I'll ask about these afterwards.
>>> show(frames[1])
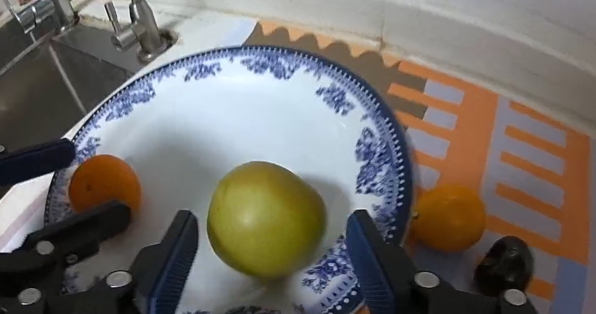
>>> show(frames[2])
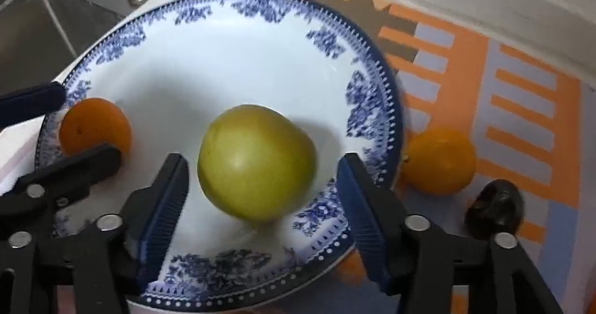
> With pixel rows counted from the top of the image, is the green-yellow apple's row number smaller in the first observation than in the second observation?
no
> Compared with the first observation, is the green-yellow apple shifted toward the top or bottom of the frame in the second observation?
top
